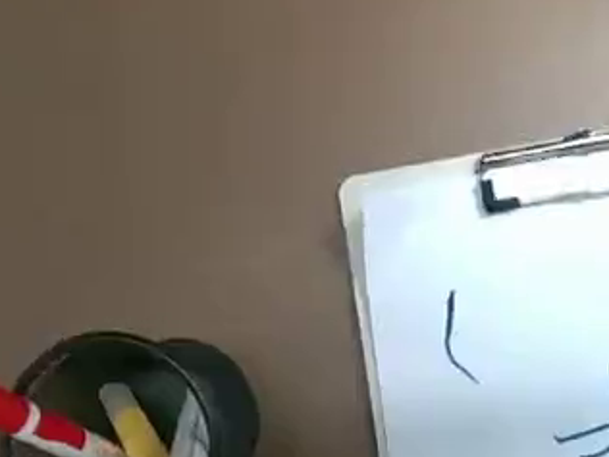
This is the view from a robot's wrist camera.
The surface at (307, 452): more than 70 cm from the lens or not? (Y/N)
N
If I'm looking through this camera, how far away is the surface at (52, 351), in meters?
roughly 0.282 m
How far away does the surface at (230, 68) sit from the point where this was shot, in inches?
roughly 15.1 in
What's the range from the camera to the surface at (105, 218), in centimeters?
roughly 38.0 cm
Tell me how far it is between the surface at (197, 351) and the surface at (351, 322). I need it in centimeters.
roughly 7.5 cm
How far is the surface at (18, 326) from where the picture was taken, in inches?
roughly 14.9 in
